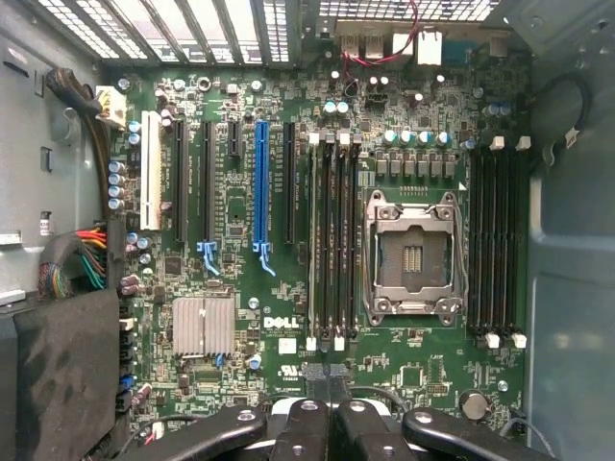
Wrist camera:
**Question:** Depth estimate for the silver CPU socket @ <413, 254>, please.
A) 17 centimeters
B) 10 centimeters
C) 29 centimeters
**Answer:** C

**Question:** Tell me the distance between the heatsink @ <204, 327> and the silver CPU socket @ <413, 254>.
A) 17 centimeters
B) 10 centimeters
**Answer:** A

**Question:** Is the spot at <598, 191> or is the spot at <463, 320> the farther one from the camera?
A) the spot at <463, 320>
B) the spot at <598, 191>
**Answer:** A

